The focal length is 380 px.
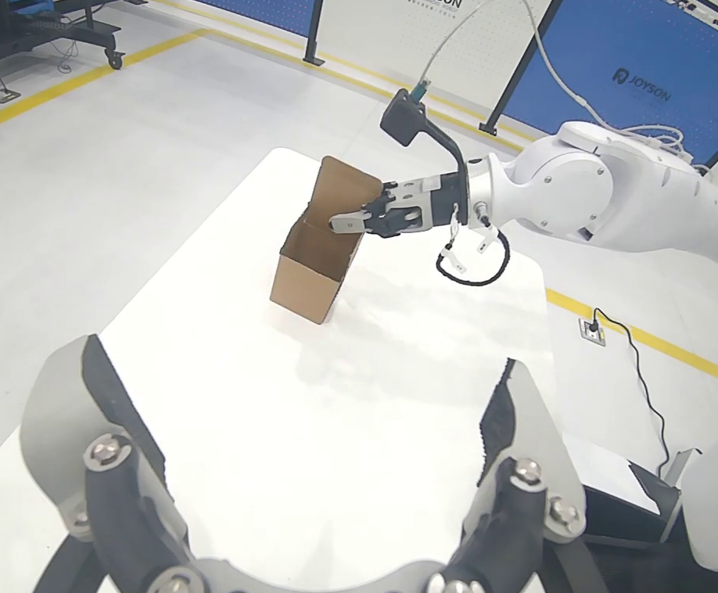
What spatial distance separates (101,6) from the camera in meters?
2.67

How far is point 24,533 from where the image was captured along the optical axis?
24.4 cm

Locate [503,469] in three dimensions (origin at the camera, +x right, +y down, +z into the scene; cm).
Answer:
(3.3, 4.0, 8.4)

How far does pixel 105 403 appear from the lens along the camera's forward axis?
3.44 inches

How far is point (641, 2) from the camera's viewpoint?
237.1cm

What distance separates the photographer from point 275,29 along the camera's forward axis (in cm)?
294.5

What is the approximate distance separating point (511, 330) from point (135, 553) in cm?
65.0

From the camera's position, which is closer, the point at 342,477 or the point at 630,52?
the point at 342,477

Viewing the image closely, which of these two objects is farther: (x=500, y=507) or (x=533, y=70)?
(x=533, y=70)

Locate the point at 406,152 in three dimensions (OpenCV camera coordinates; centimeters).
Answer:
(27.8, -85.8, 239.7)

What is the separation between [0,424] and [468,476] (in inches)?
41.67

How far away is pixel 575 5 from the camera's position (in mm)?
2466

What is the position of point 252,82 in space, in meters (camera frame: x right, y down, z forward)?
(-0.674, -1.347, 2.451)

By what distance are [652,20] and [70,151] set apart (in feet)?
10.69

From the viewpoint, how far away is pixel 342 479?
0.37m

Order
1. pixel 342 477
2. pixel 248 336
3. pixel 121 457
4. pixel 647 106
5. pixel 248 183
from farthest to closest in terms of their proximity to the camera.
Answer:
1. pixel 647 106
2. pixel 248 183
3. pixel 248 336
4. pixel 342 477
5. pixel 121 457

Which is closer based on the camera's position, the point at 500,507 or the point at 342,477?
the point at 500,507

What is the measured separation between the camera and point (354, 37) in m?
2.88

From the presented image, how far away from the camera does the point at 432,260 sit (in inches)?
27.19

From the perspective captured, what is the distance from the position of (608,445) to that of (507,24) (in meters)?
2.58

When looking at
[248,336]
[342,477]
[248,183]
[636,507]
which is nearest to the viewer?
[342,477]

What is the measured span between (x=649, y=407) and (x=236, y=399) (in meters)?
1.79

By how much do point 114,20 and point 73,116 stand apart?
4.827 ft
